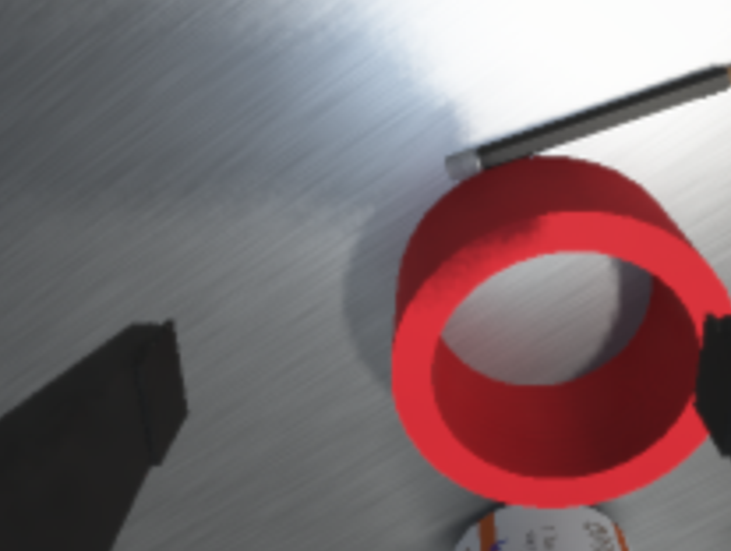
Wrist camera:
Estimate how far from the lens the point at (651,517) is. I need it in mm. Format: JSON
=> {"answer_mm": 287}
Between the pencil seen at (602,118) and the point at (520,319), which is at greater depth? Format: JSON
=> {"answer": "point at (520,319)"}
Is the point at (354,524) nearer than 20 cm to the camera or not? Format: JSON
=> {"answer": false}
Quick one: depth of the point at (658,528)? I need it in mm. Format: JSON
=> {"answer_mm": 289}
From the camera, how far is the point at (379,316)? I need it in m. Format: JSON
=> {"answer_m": 0.255}
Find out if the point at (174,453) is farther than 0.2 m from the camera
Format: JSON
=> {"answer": true}
